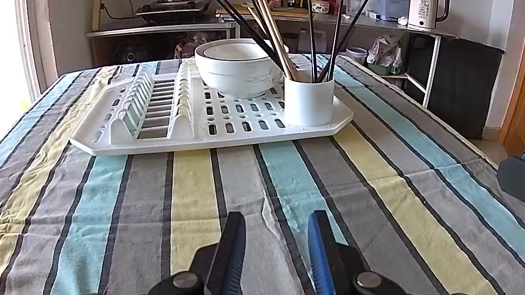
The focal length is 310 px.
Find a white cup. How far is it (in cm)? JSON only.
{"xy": [309, 101], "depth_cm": 39.5}
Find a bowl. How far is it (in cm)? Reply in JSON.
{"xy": [233, 67], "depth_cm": 43.7}
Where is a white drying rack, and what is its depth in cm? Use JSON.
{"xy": [148, 113], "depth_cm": 44.1}
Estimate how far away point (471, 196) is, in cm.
30.4
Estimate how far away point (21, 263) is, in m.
0.19
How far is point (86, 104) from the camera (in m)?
0.48
